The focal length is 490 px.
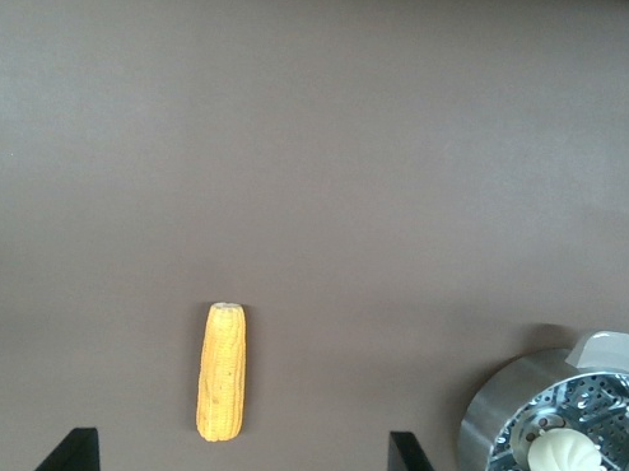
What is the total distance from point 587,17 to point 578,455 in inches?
19.02

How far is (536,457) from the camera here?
0.578 meters

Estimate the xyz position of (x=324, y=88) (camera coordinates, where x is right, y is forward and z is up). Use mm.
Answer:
(9, 537, 157)

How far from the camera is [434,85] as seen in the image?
1.806ft

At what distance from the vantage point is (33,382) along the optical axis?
53.3 centimetres

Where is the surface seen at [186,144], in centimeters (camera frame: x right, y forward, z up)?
(-13.8, 52.7, 9.7)

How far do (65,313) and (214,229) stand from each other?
0.193 meters

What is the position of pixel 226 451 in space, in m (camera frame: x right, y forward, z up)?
(-0.106, 0.568, -0.258)

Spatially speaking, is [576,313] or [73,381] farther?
[576,313]

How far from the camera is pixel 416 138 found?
554mm

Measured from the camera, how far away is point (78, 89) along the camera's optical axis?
0.508 m

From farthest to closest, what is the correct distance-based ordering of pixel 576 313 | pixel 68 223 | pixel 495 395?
pixel 576 313
pixel 495 395
pixel 68 223

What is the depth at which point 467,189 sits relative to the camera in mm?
567

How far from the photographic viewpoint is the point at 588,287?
59.6cm

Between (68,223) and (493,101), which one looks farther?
(493,101)

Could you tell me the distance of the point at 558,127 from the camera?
0.571 metres

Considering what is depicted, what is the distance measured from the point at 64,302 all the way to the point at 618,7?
2.249ft

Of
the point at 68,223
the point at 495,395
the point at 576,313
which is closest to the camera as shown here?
the point at 68,223

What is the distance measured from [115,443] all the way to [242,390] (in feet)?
0.568

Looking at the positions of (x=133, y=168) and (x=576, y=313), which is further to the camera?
(x=576, y=313)

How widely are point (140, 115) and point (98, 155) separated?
63 mm

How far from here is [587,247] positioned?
59.0 cm

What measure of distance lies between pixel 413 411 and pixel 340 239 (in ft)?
0.746
